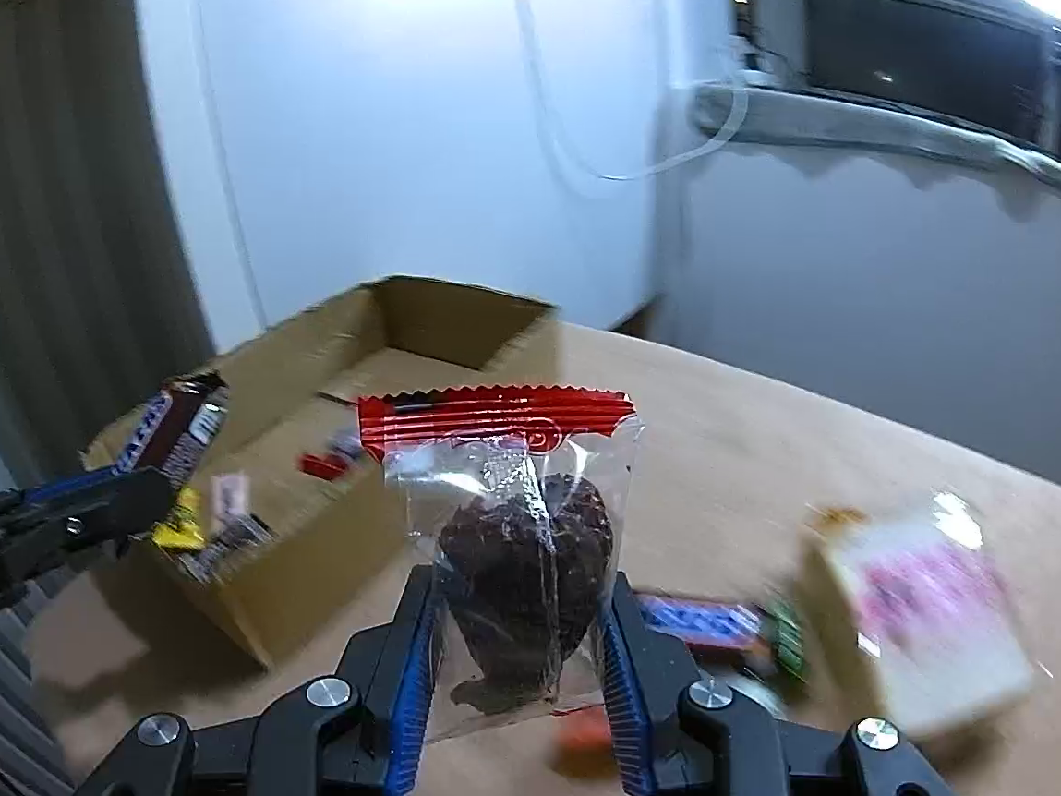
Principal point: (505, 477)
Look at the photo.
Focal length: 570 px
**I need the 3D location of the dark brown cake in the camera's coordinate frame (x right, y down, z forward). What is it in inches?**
(0.1, 0.9, 3.8)

